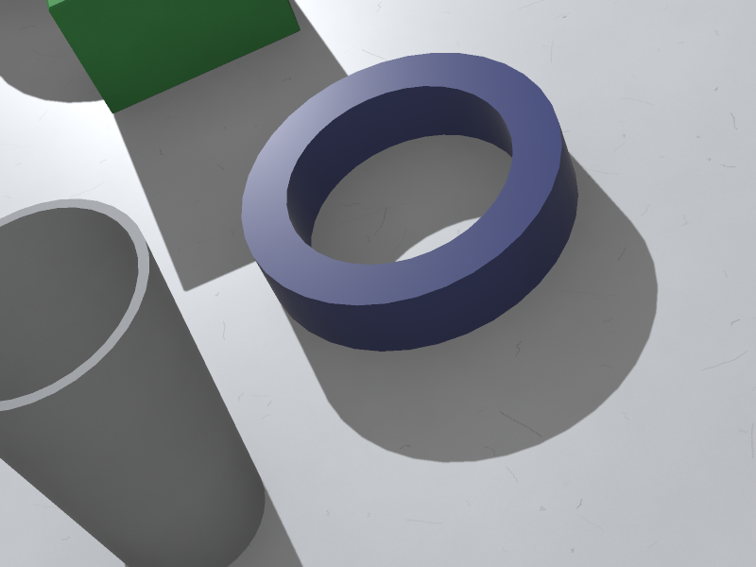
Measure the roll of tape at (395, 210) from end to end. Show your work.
True size ≈ 10.4 cm
Edge pixels: (265, 276), (560, 128)
Size in the image = √((560 - 265)² + (276 - 128)²) = 330 px
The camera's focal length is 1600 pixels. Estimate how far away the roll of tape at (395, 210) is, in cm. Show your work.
Distance = focal length × true size / size in the image = 1600 × 10.4 / 330 = 50.4 cm
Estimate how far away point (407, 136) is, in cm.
55.3
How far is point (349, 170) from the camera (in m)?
0.554
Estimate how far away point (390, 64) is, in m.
0.546
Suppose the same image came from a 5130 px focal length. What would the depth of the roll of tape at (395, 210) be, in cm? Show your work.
Distance = focal length × true size / size in the image = 5130 × 10.4 / 330 = 161.7 cm
